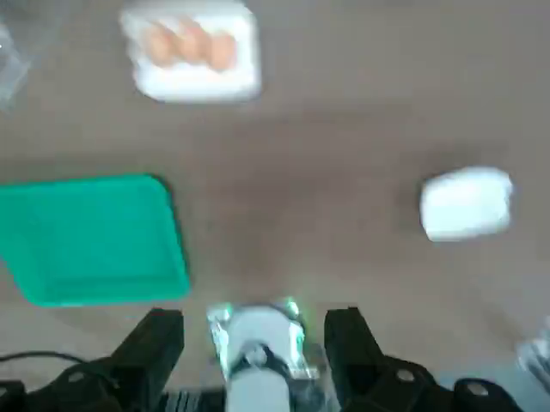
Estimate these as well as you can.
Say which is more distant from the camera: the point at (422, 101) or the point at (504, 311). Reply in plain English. Comparing how far the point at (422, 101) and the point at (504, 311) are from the camera, the farther is the point at (504, 311).
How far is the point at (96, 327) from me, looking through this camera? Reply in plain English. The range from the camera to the point at (96, 327) is 733 millimetres.
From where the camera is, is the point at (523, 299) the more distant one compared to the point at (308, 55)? Yes
